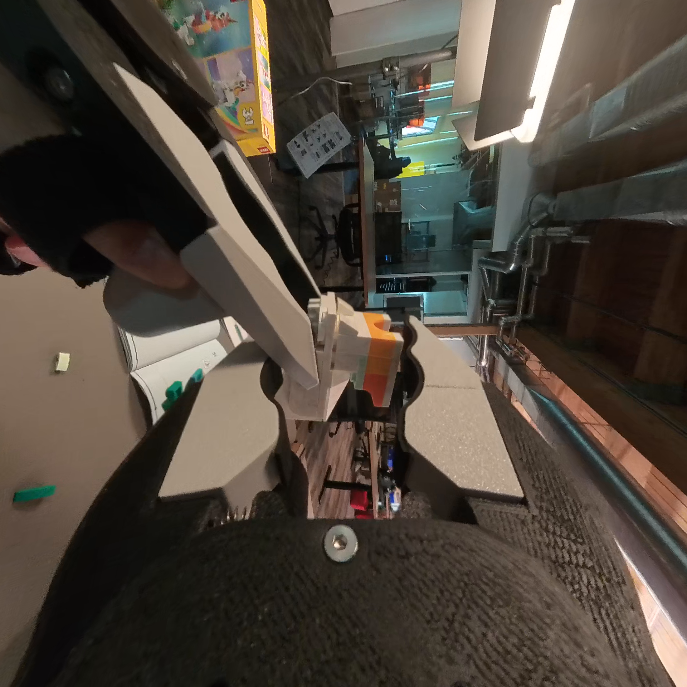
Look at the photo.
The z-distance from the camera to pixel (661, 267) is 9.2 feet.
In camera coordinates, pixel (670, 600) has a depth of 5.8 feet.
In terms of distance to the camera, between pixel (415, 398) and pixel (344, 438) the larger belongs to pixel (344, 438).
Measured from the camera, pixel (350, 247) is 9.8 feet away.
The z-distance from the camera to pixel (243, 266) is 0.3 feet.
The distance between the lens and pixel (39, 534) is 0.9 feet.
